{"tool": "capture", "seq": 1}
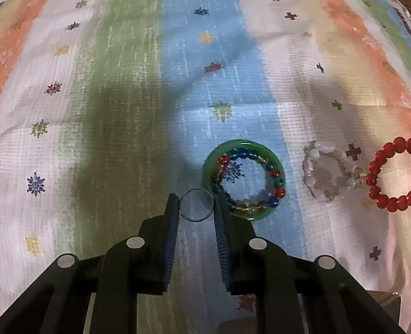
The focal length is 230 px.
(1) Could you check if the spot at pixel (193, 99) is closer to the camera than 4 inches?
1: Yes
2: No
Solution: 2
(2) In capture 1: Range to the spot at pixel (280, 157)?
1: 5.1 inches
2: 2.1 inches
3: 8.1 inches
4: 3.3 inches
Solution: 3
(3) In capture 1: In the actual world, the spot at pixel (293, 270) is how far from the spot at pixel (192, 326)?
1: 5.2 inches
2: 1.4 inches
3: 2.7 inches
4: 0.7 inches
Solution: 1
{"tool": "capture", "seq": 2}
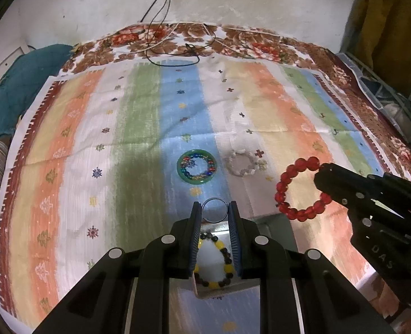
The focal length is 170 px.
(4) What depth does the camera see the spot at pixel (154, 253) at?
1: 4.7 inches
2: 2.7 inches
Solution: 2
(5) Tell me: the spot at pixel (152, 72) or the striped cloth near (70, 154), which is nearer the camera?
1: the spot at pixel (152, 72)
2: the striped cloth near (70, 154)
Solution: 2
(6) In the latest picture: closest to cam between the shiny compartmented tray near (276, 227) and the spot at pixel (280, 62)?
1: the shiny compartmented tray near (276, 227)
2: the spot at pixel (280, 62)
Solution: 1
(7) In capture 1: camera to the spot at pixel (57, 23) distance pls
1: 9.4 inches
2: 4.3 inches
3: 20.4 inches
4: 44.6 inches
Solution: 1
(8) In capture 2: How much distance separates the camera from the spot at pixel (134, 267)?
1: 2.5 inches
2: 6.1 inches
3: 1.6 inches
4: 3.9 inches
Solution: 1
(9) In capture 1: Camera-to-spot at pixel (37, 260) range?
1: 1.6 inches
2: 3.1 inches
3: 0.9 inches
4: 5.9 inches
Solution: 4
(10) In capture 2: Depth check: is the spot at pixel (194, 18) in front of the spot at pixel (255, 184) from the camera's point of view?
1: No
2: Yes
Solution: 1
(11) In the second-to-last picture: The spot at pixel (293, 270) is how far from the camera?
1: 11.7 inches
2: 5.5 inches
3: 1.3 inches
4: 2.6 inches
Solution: 4
